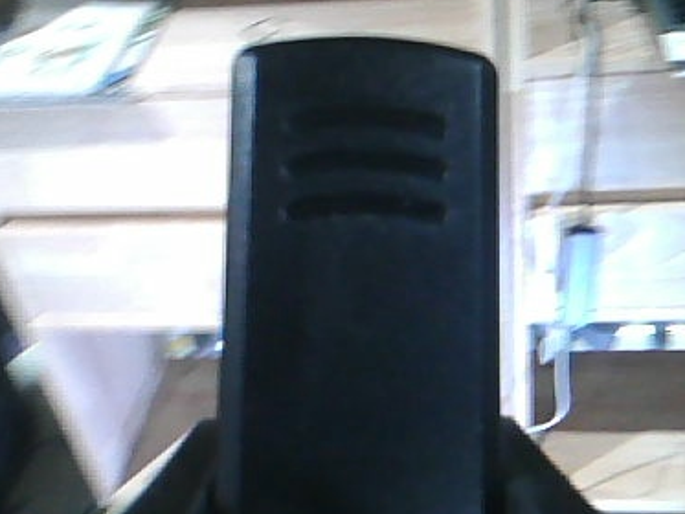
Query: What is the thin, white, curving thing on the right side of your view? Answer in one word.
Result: Cable
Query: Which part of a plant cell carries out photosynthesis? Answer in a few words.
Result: The chloroplast
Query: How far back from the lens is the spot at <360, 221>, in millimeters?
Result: 110
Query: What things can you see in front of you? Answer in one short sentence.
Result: I can see a dark plastic object with three slots, pale wooden boards and a white cable.
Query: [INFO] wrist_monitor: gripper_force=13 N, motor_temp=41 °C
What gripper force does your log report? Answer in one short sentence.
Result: The log reports a gripper force of 13 N.
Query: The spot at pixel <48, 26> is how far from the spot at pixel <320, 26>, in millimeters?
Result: 280
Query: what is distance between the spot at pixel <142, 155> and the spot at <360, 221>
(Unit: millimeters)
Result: 783
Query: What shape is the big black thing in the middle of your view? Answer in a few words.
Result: A tall rectangle with rounded corners
